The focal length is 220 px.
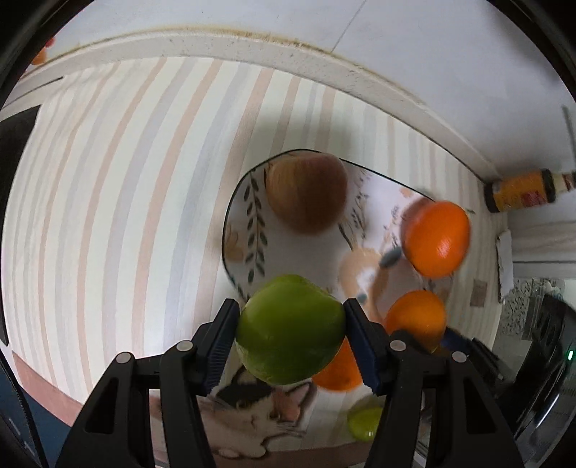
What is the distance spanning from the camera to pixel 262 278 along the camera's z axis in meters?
0.184

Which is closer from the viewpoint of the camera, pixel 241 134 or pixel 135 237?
pixel 135 237

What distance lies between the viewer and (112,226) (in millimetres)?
161

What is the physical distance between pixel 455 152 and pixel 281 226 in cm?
33.2

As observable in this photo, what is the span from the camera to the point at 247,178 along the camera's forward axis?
16.9 cm

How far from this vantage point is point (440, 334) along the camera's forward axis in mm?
136

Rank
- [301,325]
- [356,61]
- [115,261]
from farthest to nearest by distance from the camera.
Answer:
[356,61], [115,261], [301,325]

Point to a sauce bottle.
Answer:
(522,191)

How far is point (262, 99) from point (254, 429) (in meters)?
0.370

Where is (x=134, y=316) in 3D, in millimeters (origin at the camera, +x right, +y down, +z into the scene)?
(-147, 69, 164)

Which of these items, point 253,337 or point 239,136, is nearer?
point 253,337

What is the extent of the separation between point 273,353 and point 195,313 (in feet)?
0.394

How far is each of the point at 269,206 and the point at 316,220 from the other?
53 millimetres

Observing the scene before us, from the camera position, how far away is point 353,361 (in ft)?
0.537

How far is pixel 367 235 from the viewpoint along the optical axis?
21.8 centimetres

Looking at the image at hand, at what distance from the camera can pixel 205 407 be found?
0.174 metres

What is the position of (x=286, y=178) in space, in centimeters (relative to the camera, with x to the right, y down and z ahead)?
(-0.2, -4.4, 14.4)

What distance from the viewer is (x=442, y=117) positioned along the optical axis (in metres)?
0.224
